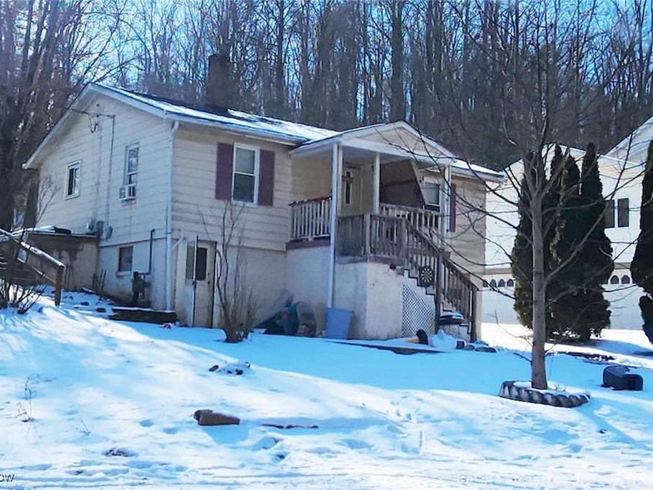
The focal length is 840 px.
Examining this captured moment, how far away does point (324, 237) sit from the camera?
18.2m

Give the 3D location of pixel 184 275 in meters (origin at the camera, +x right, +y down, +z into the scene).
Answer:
(-3.00, 0.64, 17.64)

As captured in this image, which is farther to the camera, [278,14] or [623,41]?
[278,14]

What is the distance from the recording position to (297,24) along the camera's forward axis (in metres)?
41.7

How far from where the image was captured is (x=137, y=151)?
19.1 meters

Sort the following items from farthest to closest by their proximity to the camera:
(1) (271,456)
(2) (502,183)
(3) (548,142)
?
(2) (502,183) → (3) (548,142) → (1) (271,456)

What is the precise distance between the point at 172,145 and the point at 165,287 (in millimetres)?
3021

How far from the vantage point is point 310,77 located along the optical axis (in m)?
41.4

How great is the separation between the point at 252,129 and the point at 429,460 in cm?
1165

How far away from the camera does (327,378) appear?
452 inches

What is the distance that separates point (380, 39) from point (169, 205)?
26622mm

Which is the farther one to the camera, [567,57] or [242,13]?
[242,13]

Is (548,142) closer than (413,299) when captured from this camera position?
Yes

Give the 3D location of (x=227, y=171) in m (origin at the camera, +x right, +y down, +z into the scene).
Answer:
(-2.18, -1.62, 18.40)

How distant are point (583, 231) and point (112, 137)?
1134 cm

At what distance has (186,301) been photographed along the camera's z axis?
17.6 m

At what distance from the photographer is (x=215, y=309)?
18.0 m

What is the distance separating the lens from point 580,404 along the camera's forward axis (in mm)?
10710

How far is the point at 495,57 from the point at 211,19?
95.8 ft

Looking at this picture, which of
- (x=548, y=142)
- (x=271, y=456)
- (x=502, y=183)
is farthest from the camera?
(x=502, y=183)

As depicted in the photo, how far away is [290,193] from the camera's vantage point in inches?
762

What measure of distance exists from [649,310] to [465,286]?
3.86 meters

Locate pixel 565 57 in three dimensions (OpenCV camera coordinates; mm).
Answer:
(3712, -2910, 13067)
